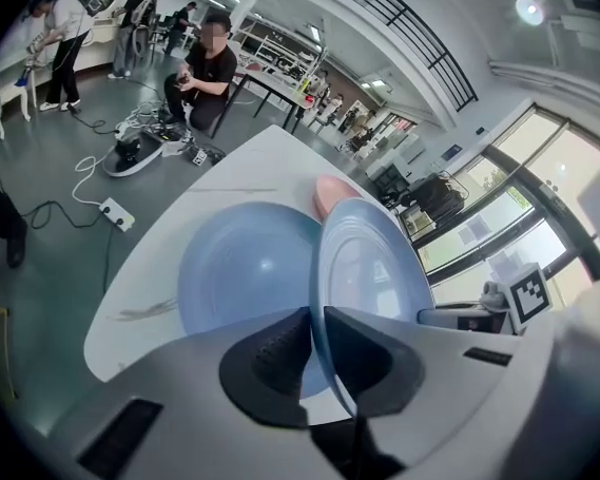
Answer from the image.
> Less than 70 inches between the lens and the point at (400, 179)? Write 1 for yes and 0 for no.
0
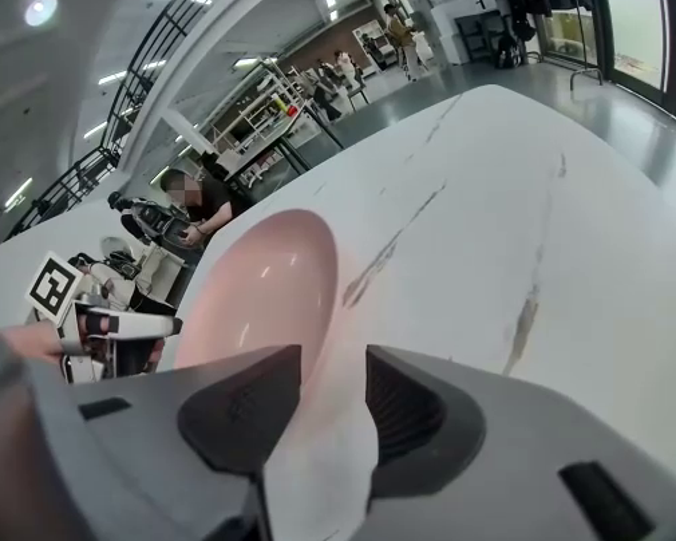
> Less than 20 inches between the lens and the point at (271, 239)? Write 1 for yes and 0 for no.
1
